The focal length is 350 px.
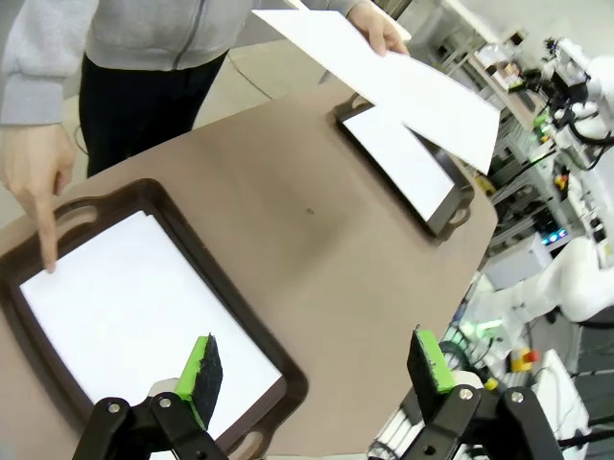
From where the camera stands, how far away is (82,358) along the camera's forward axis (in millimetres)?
348

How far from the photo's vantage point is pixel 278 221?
0.58m

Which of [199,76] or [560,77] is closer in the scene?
[560,77]

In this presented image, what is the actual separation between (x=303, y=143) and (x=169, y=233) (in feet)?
1.12

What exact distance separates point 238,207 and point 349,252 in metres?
0.21

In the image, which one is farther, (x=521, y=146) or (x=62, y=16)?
(x=521, y=146)

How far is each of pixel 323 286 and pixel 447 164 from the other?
0.56 meters

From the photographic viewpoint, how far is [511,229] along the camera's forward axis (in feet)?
7.13

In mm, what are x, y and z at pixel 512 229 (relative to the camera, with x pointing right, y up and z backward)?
(1489, 12, -2174)

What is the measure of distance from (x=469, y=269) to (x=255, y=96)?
5.775ft

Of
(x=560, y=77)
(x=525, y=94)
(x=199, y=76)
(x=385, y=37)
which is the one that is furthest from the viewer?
(x=525, y=94)

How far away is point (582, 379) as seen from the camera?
219.9 cm

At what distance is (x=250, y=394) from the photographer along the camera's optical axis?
432 millimetres

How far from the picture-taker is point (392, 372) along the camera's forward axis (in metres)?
0.56

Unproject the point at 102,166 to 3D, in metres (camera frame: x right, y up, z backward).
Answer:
(-0.548, 0.176, -0.814)

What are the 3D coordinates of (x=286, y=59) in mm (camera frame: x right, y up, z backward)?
(-140, 1299, -2403)

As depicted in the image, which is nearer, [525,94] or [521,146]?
[521,146]

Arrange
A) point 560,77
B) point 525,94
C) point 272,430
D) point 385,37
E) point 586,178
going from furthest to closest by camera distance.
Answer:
point 525,94 > point 586,178 > point 560,77 > point 385,37 > point 272,430

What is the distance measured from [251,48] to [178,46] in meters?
2.03

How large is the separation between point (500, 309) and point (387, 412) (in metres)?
0.53

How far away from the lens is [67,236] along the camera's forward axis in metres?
0.40

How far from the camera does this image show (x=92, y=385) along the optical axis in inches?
13.37

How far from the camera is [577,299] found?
0.62 metres
